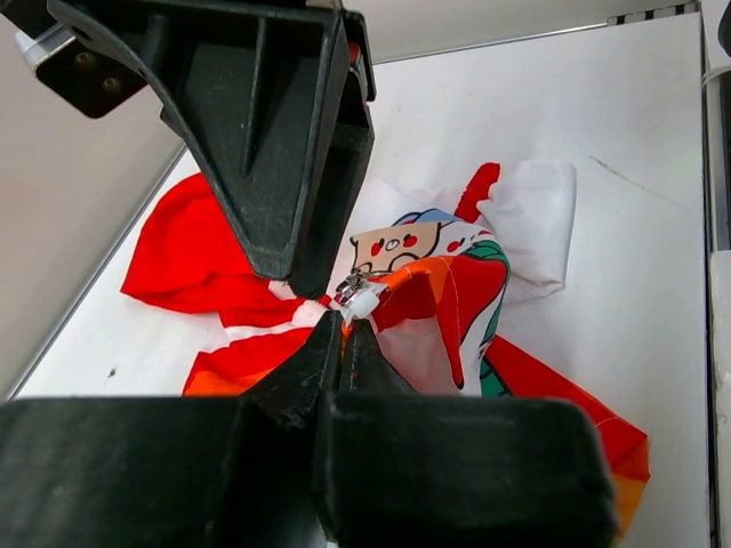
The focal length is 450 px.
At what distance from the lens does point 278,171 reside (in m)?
0.143

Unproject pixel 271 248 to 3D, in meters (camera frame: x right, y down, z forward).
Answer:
(-0.029, -0.009, 0.138)

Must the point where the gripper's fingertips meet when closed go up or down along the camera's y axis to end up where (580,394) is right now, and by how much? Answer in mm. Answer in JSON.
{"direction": "down", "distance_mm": 65}

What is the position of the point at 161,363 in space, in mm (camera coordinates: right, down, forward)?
(-222, 93, 486)

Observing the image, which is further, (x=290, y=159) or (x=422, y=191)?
(x=422, y=191)

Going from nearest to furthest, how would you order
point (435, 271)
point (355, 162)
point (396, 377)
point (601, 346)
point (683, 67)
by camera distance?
point (396, 377)
point (435, 271)
point (355, 162)
point (601, 346)
point (683, 67)

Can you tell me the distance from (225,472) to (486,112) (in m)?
0.549

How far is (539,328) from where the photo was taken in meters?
0.355

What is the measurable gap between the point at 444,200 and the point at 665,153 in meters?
0.202

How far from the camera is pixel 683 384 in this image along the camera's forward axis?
0.297 m

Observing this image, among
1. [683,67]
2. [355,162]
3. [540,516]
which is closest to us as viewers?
[540,516]

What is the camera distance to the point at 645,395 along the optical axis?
0.302 metres

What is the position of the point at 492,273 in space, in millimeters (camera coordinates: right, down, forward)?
(59, -2, 207)

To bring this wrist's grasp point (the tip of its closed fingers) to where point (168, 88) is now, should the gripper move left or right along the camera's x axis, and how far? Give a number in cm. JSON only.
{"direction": "left", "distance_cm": 5.9}

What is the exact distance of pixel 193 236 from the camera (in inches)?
20.40

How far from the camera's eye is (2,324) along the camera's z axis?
0.570 metres

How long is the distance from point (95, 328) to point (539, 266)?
1.742 ft

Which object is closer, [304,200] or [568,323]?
[304,200]

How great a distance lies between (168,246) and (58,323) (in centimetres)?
22.7

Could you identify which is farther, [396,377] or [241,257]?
[241,257]

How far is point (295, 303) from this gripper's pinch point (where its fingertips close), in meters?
0.300

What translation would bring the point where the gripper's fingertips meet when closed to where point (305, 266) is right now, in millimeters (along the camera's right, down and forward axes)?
(-19, -21, 36)

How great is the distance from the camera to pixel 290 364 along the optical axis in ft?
0.329

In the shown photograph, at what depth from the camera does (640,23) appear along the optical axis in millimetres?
510

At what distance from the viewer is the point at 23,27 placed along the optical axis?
188 millimetres

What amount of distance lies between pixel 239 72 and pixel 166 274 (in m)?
0.428

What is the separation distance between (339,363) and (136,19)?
0.446ft
